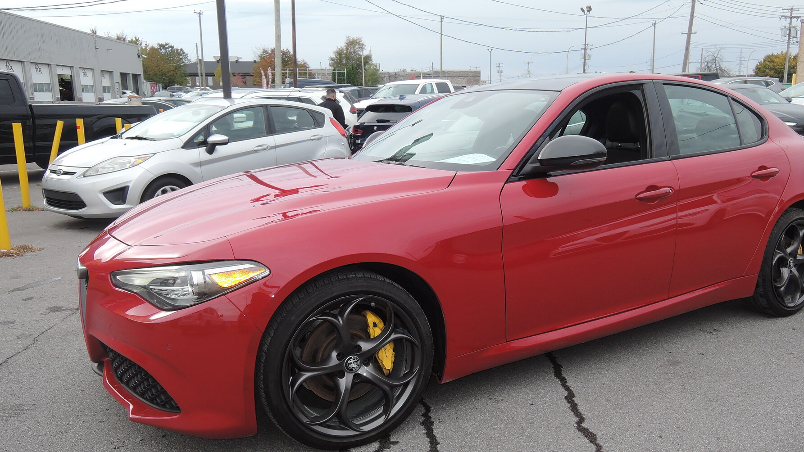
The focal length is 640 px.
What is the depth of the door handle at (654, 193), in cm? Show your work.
Endpoints: (635, 199), (673, 190)
Physical span ≈ 18.1 cm
Span in pixels = √((673 − 635)² + (199 − 190)²) = 39 px
Distance = focal length × physical span / span in pixels = 640 × 18.1 / 39 = 297.0 cm
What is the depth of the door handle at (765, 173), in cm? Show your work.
Endpoints: (751, 176), (779, 170)
Physical span ≈ 15.7 cm
Span in pixels = √((779 − 751)² + (176 − 170)²) = 29 px
Distance = focal length × physical span / span in pixels = 640 × 15.7 / 29 = 346.5 cm
